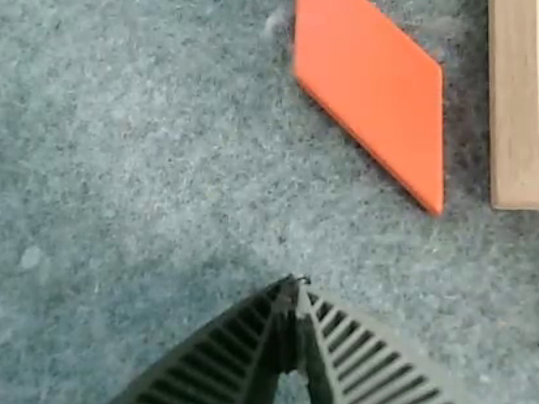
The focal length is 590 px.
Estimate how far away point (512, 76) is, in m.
0.132
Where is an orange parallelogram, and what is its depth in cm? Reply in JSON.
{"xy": [372, 110], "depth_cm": 13.5}
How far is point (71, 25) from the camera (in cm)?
16.2
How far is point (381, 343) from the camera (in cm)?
10.2
